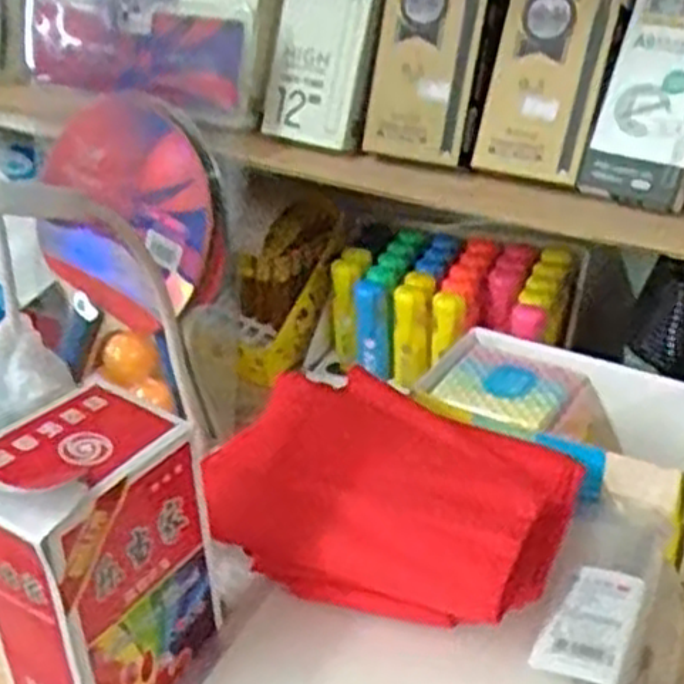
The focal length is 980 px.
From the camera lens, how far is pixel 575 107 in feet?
1.965

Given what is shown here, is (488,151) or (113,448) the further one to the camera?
(488,151)

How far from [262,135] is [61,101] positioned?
17.3 centimetres

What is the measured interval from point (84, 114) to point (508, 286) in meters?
0.347

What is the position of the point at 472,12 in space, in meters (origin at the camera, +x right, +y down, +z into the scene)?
(0.082, -0.207, 0.613)

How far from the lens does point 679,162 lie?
571 millimetres

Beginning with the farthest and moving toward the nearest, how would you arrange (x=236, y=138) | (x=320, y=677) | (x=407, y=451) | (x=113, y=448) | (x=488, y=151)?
(x=236, y=138) → (x=488, y=151) → (x=407, y=451) → (x=320, y=677) → (x=113, y=448)

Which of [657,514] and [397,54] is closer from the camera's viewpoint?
[657,514]

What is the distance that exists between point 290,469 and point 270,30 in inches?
12.30

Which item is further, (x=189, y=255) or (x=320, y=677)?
(x=189, y=255)

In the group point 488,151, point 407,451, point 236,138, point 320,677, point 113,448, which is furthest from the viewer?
point 236,138

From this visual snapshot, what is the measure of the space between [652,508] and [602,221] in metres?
0.175

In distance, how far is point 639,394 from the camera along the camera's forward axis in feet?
2.118

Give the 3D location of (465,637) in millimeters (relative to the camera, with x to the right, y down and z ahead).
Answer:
(63, 152, 495)

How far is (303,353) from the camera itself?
80.9 centimetres

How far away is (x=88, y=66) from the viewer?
752 millimetres

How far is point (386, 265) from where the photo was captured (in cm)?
77.4

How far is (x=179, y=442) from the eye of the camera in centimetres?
45.7

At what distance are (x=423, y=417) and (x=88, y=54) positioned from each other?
0.382m

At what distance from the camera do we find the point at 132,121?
2.272 feet

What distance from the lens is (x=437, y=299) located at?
0.716 metres

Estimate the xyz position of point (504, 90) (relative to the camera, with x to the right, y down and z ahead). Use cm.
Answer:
(10.3, -15.9, 61.8)

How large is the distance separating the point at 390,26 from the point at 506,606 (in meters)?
0.380
